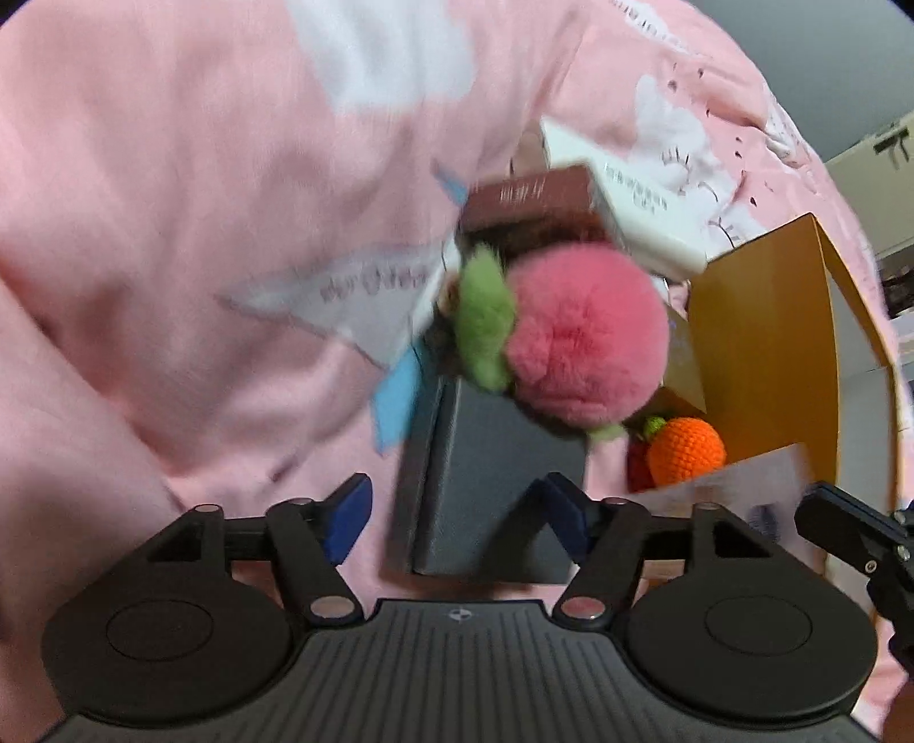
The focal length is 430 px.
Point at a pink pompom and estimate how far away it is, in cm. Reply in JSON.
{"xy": [583, 338], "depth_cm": 14.8}
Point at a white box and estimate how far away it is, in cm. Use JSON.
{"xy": [646, 206], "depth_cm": 22.9}
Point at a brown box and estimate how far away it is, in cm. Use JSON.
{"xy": [532, 200], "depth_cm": 15.6}
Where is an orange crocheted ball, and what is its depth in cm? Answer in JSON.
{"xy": [686, 452], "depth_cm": 18.9}
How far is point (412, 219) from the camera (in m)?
0.12
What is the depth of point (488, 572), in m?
0.14
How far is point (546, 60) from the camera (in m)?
0.18
